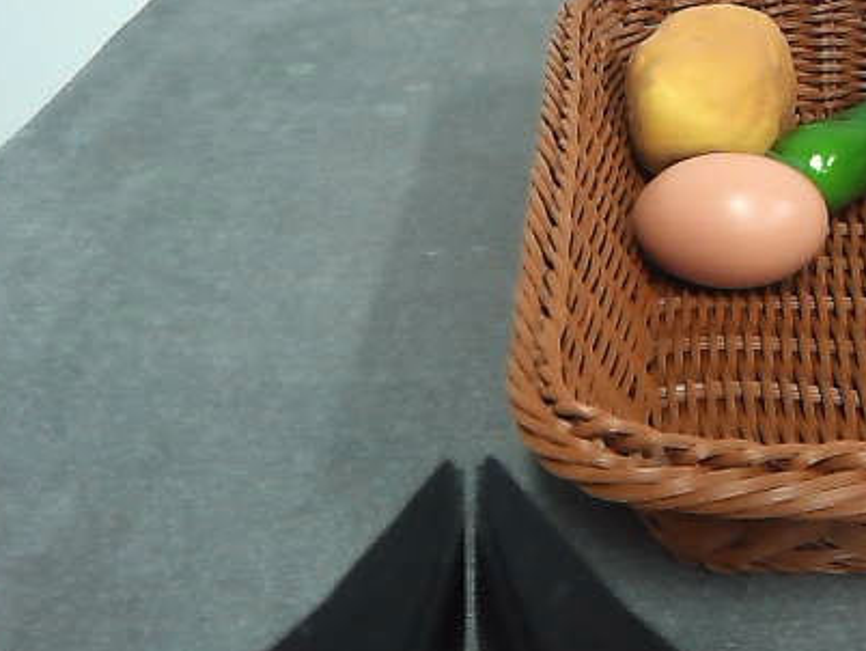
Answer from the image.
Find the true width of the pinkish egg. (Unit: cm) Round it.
about 4 cm
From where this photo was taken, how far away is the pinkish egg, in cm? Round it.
about 30 cm
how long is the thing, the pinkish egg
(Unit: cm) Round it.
about 6 cm
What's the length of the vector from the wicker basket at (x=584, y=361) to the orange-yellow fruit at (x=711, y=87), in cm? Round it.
about 13 cm
